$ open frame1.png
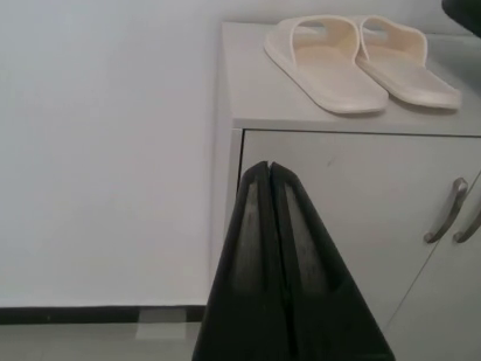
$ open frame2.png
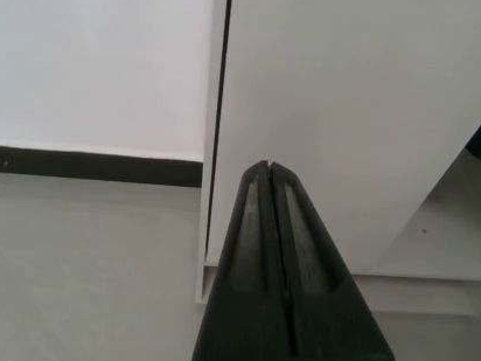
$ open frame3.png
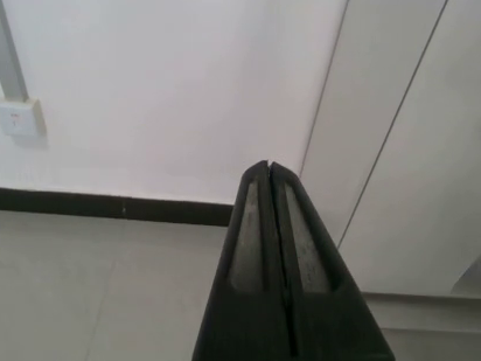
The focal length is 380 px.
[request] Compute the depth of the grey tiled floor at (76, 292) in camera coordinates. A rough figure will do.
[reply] Around 77 centimeters.
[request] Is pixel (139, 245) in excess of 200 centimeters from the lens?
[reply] nope
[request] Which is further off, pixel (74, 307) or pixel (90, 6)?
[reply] It's pixel (74, 307).
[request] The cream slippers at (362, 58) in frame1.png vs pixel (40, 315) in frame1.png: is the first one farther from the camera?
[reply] nope
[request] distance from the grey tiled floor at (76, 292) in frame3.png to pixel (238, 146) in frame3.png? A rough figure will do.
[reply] I get 45 centimeters.
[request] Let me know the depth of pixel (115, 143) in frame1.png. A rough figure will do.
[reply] Depth: 67 centimeters.
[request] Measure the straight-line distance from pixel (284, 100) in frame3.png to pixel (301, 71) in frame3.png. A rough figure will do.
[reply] About 6 centimeters.
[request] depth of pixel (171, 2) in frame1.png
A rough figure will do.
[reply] About 55 centimeters.
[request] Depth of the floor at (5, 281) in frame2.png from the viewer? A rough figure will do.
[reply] I'd estimate 62 centimeters.
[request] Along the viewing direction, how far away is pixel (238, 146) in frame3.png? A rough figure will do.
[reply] 81 centimeters or so.
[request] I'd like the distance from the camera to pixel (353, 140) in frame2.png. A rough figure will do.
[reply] Depth: 37 centimeters.
